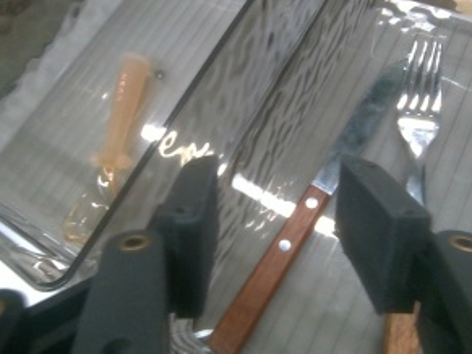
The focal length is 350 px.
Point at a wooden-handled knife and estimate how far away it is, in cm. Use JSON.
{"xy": [271, 270], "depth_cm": 18.7}
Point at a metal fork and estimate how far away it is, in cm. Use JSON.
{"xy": [422, 103], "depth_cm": 21.5}
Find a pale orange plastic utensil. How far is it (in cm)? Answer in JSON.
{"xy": [120, 114], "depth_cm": 23.1}
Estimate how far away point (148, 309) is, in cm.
5.3
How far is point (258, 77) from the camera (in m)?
0.215
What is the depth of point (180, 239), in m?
0.073
